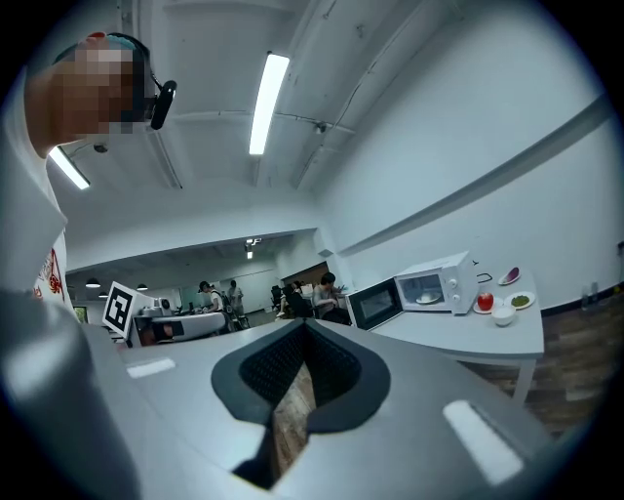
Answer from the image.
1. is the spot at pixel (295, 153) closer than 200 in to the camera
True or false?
True.
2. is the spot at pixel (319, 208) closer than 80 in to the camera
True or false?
False.
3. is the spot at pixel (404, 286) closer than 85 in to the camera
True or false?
True.
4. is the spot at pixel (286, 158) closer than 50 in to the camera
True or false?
False.
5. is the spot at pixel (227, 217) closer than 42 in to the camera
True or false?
False.
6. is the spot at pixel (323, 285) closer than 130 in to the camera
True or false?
True.
